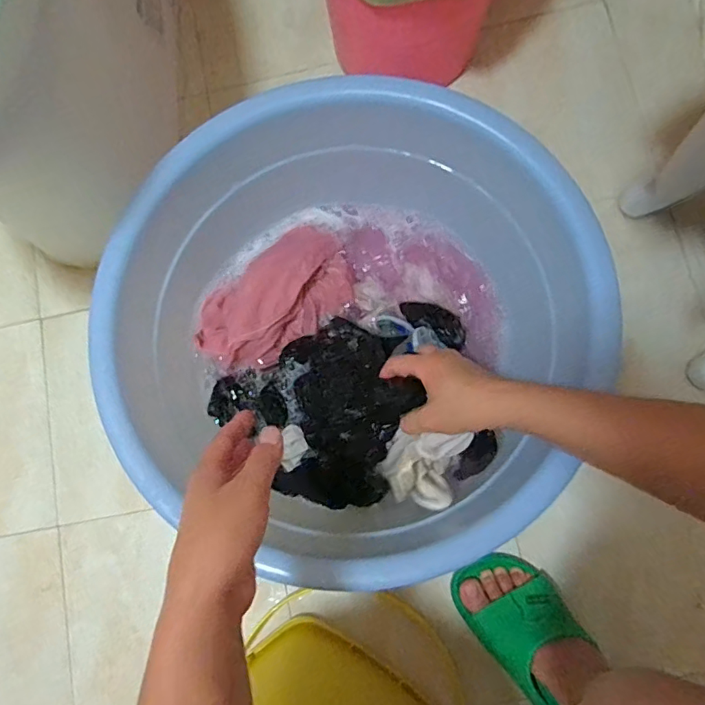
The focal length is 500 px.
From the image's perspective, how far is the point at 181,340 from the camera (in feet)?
1.957

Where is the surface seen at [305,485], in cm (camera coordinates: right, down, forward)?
(-5.8, 16.2, 59.0)

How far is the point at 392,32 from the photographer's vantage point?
2.204 feet

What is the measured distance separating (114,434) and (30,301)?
0.380 metres

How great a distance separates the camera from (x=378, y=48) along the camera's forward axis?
687 millimetres

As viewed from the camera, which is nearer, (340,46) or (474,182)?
(474,182)

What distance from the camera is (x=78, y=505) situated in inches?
25.73

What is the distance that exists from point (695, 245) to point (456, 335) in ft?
1.120

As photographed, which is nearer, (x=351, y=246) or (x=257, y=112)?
(x=257, y=112)

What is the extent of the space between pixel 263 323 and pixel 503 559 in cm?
41.2

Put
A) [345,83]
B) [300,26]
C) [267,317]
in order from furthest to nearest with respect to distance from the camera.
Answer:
[300,26], [267,317], [345,83]

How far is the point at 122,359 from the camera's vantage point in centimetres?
49.1

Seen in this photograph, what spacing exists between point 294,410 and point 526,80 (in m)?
0.592

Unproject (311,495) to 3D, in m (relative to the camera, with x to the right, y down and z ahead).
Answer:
(-0.051, 0.173, 0.586)

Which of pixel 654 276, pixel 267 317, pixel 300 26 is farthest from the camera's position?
pixel 300 26

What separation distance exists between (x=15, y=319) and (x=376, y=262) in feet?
1.711

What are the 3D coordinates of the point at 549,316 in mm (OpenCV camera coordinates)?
(209, -36, 548)

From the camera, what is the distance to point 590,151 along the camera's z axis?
74.2 cm

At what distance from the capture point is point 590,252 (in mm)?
487

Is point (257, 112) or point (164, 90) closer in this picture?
point (257, 112)

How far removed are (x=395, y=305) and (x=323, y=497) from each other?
0.849ft

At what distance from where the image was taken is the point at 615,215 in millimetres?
705

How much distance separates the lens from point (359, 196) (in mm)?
786
